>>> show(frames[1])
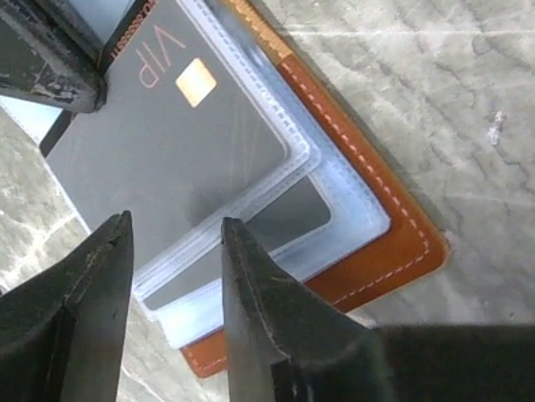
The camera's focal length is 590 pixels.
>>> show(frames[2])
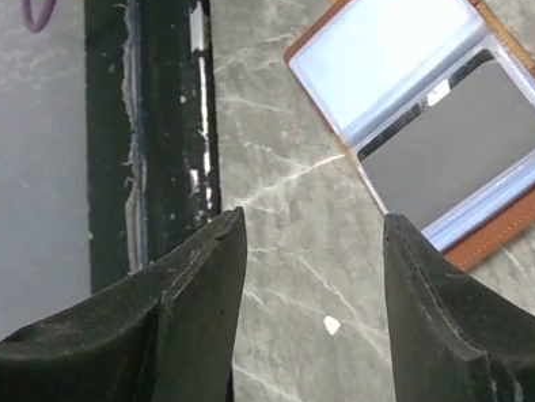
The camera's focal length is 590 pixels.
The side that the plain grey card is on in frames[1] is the left.
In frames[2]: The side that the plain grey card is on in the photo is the right.
